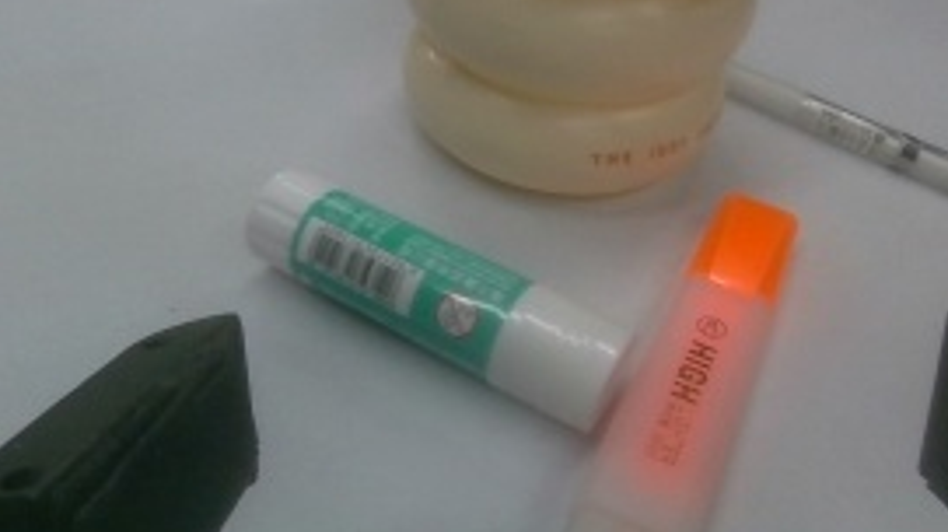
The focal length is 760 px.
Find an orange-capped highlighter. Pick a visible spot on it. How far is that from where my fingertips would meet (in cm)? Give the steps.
Where the fingertips would meet: at (579, 348), depth ≈ 11.4 cm
Orange-capped highlighter: at (645, 502), depth ≈ 15.3 cm
Ahead = object depth - fingertip depth = 15.3 - 11.4 = 3.9 cm
Right of the fingertips ≈ 1.7 cm
Down from the fingertips ≈ 3.4 cm
Straight-line distance = √(ahead² + right² + down²) = √(3.9² + 1.7² + 3.4²) = 5.4 cm
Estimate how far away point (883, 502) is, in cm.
17.3
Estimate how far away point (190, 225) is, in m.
0.209
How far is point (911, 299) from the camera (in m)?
0.219
